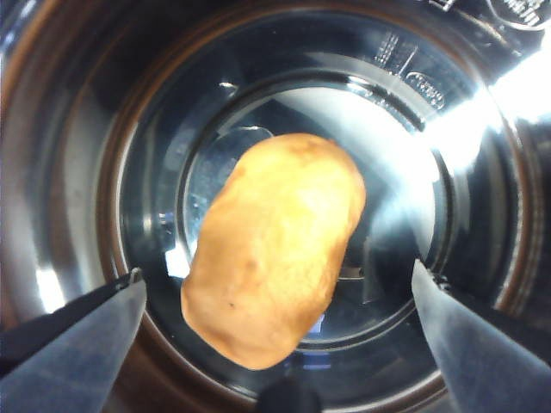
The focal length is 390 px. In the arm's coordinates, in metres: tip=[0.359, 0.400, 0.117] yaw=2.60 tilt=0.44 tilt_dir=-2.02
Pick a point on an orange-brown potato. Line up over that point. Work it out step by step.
Orange-brown potato: at (276, 249)
Going straight down, the gripper lands at: (282, 280)
Error right in the picture: about -0.001 m
Error up in the picture: about 0.011 m
Picture right, in the arm's axes = (cos(yaw), sin(yaw)) = (cos(2.60), sin(2.60)) = (-0.857, 0.516)
Picture up, in the arm's axes = (-sin(yaw), cos(yaw)) = (-0.516, -0.857)
Move = error right * picture right + error up * picture up = -0.001 * (-0.857, 0.516) + 0.011 * (-0.516, -0.857) = (-0.005, -0.010) m
New position = tip + move = (0.359, 0.400) + (-0.005, -0.010) = (0.354, 0.390) m
Distance to move = sqrt((-0.005)^2 + (-0.010)^2) = 0.011 m
Lined up already (within 0.02 m)? 0.011 < 0.02, so yes
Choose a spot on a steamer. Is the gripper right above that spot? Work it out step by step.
Steamer: at (77, 172)
Going straight down, the gripper lands at: (282, 280)
Error right in the picture: about -0.086 m
Error up in the picture: about 0.040 m
Picture right, in the arm's axes = (cos(yaw), sin(yaw)) = (cos(2.60), sin(2.60)) = (-0.857, 0.516)
Picture up, in the arm's axes = (-sin(yaw), cos(yaw)) = (-0.516, -0.857)
Move = error right * picture right + error up * picture up = -0.086 * (-0.857, 0.516) + 0.040 * (-0.516, -0.857) = (0.053, -0.079) m
New position = tip + move = (0.359, 0.400) + (0.053, -0.079) = (0.412, 0.321) m
Distance to move = sqrt(0.053^2 + (-0.079)^2) = 0.095 m
Lined up (within 0.02 m)? 0.095 >= 0.02, so no
